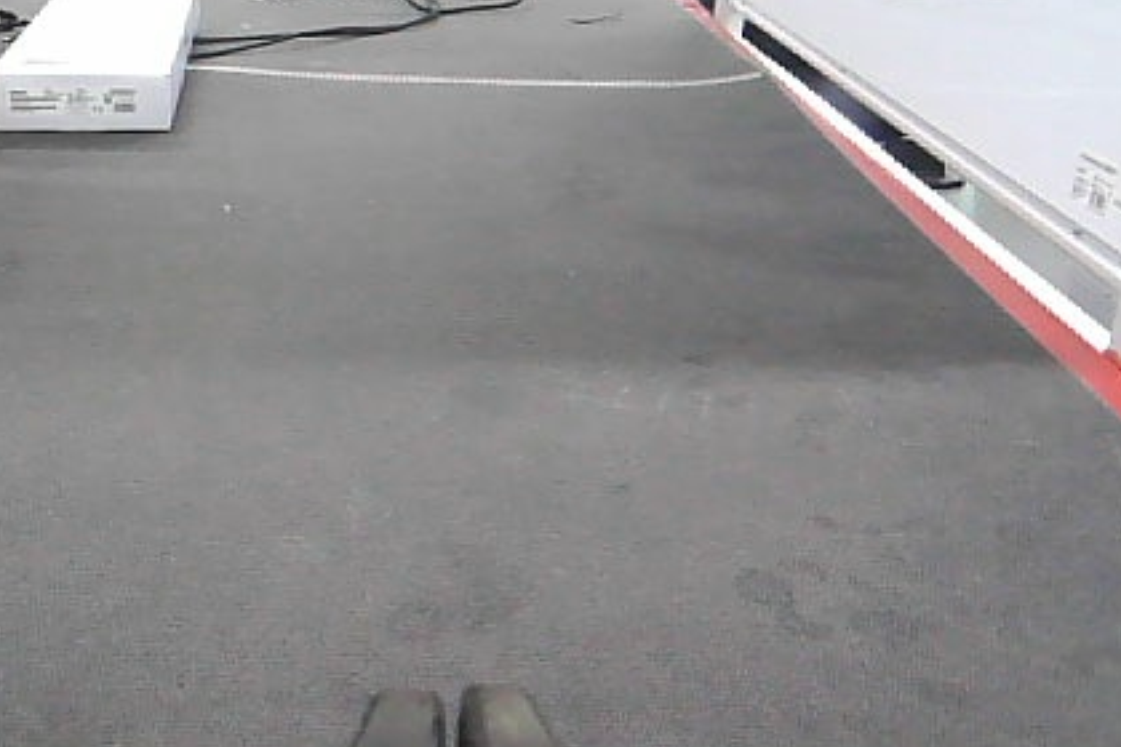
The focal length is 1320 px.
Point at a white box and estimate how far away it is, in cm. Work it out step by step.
Position in the image: (100, 60)
Edges: (6, 52), (188, 52)
Span in the image = 188 − 6 = 182 px
Real span ≈ 14.7 cm
Distance from the camera = focal length × real span / span in the image = 1320 × 14.7 / 182 = 106.6 cm
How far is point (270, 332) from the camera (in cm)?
67.2
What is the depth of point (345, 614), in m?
0.437
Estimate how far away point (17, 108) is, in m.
1.032
